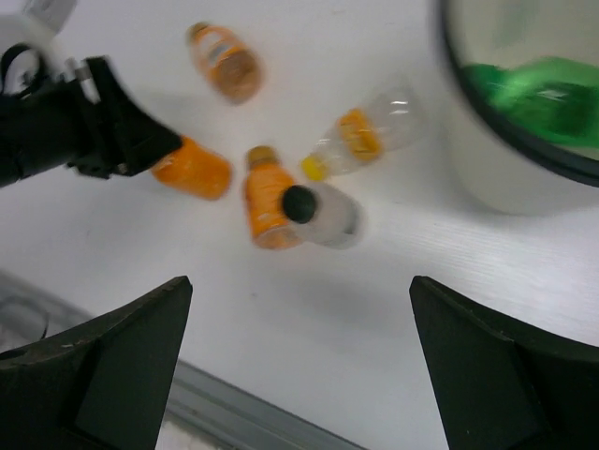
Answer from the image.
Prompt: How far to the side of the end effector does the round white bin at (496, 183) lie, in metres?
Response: 0.205 right

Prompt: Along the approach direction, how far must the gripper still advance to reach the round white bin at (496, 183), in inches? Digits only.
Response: 8.1

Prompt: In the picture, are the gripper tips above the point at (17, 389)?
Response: yes

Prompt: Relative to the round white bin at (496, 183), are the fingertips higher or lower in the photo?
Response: lower

